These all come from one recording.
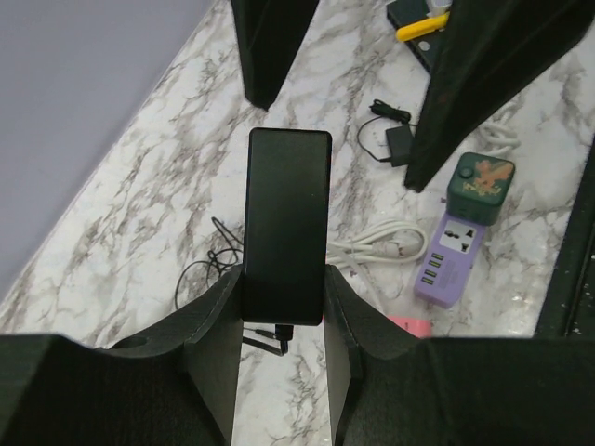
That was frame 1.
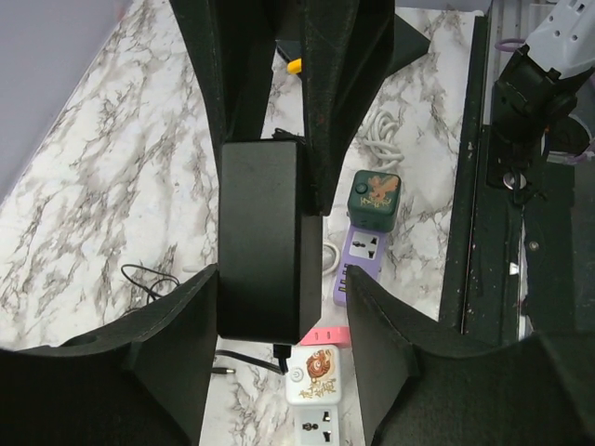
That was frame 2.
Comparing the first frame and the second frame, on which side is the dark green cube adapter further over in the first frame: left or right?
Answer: Right.
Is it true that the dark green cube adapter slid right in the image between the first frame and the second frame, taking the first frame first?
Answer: No.
